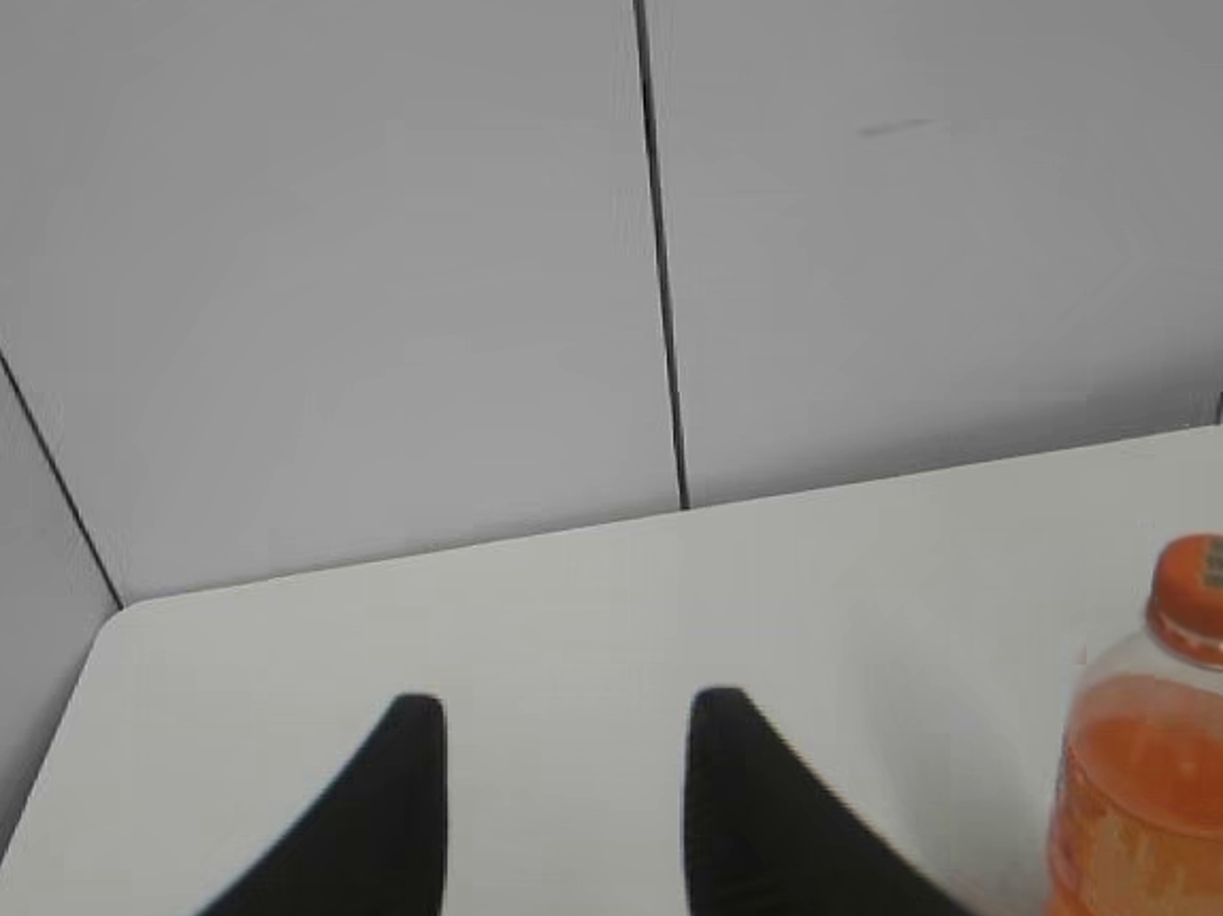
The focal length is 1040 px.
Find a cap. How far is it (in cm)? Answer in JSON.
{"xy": [1189, 593], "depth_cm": 27.6}
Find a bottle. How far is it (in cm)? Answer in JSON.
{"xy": [1140, 793], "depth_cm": 29.7}
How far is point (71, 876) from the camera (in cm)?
53.7
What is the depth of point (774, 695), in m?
0.56
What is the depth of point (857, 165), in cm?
61.0
